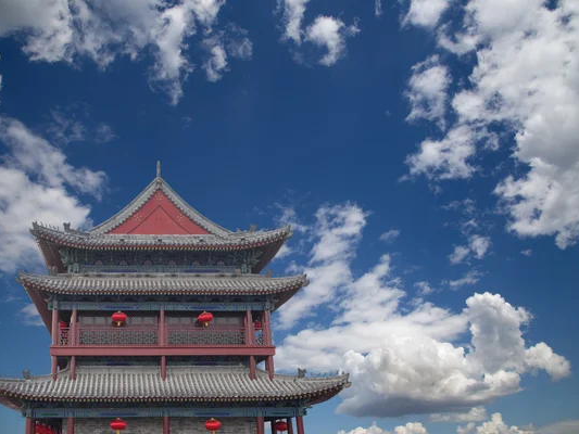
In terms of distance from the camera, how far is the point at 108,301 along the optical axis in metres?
29.4

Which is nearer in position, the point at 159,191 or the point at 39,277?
the point at 39,277

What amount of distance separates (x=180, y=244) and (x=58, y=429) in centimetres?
1036

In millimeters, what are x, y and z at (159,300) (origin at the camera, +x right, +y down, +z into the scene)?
(-6402, 4081, 29493)

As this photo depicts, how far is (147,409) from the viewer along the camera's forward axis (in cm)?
2646

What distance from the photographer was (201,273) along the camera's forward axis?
31.8 m

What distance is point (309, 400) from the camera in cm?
2798

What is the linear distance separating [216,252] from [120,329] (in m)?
6.29

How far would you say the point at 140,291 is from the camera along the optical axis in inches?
1122

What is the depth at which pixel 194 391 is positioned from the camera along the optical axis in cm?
2659

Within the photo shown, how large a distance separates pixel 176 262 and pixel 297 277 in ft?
21.5

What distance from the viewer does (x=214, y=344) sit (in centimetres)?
2937

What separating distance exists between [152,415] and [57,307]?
23.5 ft

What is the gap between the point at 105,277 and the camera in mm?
30677

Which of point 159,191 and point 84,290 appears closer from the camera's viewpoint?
point 84,290

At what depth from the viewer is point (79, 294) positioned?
28.6 meters

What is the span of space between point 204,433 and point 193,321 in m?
5.66

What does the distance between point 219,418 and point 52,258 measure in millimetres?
13123

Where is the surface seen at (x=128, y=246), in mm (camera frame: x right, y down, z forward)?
(-8125, 1512, 30351)

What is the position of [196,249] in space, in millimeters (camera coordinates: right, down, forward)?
(-4830, 1658, 31042)
